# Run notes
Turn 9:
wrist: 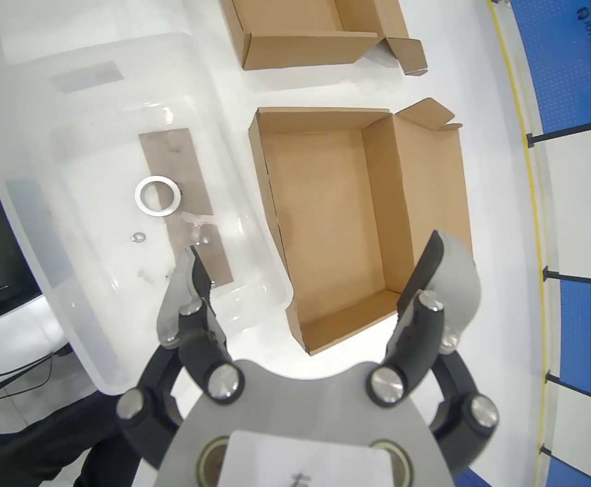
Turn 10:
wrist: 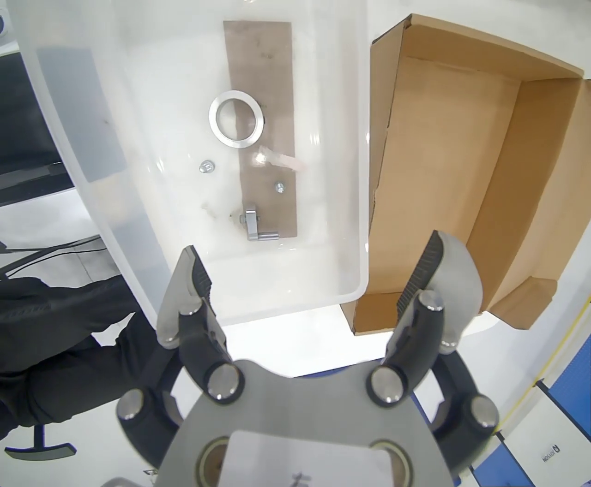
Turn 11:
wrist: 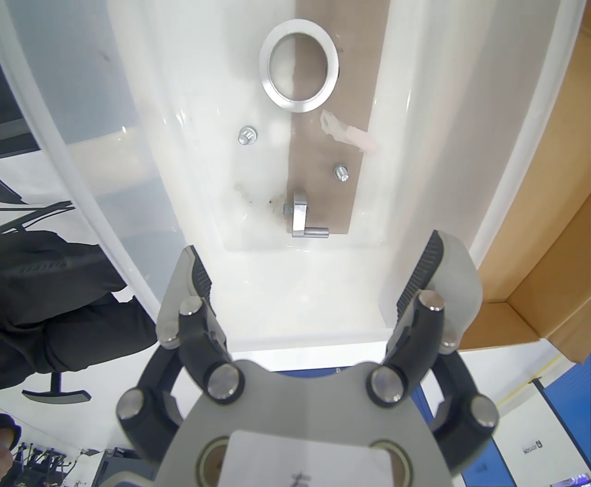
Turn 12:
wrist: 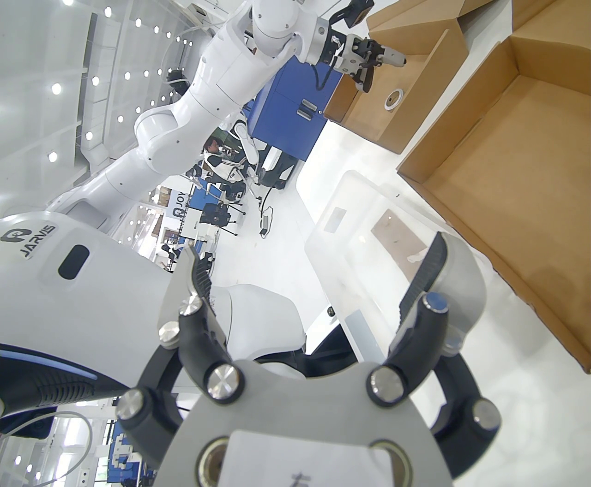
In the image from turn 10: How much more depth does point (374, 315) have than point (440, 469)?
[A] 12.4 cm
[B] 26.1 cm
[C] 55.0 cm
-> [B] 26.1 cm
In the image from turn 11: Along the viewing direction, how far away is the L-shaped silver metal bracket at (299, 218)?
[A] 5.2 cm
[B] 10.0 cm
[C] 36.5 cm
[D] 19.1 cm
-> [D] 19.1 cm
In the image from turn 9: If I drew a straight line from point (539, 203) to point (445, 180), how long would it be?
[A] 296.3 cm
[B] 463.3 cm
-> [A] 296.3 cm
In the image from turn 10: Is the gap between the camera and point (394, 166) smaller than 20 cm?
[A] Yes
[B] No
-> [B] No
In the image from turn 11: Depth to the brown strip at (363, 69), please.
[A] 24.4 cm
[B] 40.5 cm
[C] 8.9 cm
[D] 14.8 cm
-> [D] 14.8 cm
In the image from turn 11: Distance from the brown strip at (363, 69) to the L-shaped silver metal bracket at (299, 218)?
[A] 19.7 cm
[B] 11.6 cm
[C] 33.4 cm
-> [B] 11.6 cm
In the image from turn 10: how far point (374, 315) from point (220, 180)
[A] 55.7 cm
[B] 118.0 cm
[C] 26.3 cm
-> [C] 26.3 cm
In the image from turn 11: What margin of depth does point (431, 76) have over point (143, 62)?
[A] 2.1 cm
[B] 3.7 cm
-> [A] 2.1 cm
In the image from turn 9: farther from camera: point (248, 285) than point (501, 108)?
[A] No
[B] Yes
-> [A] No
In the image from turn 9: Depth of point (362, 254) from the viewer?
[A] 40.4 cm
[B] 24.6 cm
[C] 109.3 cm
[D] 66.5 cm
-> [A] 40.4 cm
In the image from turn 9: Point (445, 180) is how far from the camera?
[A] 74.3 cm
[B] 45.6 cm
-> [B] 45.6 cm
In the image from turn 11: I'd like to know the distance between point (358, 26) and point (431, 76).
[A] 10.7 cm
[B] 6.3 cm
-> [B] 6.3 cm
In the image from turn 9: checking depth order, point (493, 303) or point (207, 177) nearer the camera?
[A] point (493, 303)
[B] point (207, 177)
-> [B] point (207, 177)
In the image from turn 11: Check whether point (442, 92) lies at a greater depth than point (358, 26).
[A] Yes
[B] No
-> [A] Yes
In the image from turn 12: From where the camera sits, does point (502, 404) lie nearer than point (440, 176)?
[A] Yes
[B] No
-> [A] Yes
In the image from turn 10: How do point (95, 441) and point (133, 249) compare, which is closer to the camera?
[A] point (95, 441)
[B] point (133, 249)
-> [B] point (133, 249)
